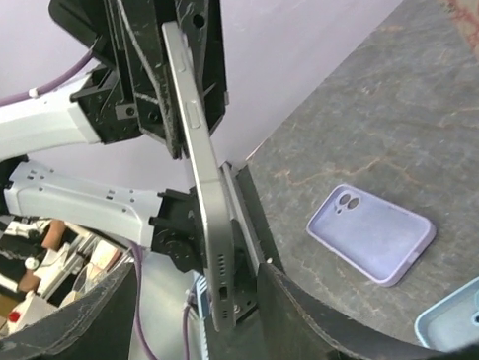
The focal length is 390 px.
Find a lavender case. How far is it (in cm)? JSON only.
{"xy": [376, 235], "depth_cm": 40.2}
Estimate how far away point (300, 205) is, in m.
0.542
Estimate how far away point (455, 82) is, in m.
0.436
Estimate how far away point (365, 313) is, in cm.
36.8
